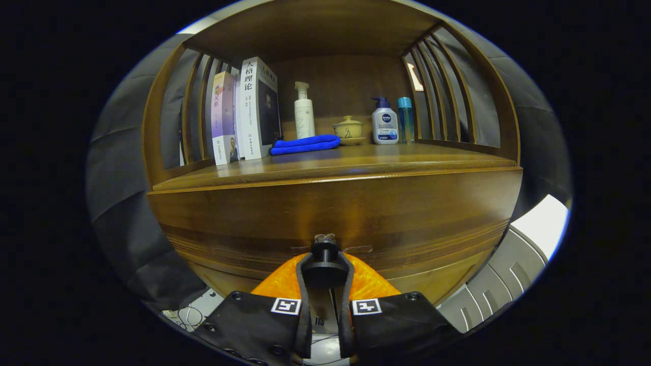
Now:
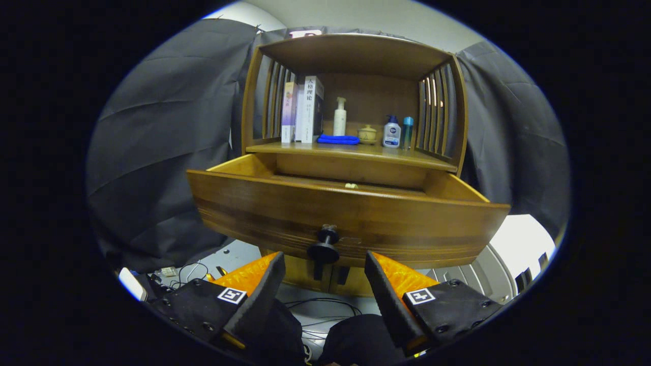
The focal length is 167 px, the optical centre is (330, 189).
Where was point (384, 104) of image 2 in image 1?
[364, 89]
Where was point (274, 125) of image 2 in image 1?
[205, 142]
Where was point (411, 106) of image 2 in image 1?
[400, 87]
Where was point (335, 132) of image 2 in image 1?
[300, 134]
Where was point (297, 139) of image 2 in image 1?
[240, 156]
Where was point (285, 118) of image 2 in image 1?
[214, 125]
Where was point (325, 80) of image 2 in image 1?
[276, 68]
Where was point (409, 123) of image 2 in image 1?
[406, 105]
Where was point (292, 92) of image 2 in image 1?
[223, 85]
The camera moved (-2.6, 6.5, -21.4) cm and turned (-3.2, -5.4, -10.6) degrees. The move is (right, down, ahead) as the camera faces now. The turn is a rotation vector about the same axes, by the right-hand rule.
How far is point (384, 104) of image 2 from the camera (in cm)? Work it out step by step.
Same point in image 1: (364, 89)
Lens distortion: too large to triangulate
Estimated depth ≈ 57.5 cm
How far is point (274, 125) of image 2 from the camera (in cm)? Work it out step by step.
Same point in image 1: (205, 142)
Lens distortion: too large to triangulate
Estimated depth ≈ 50.6 cm
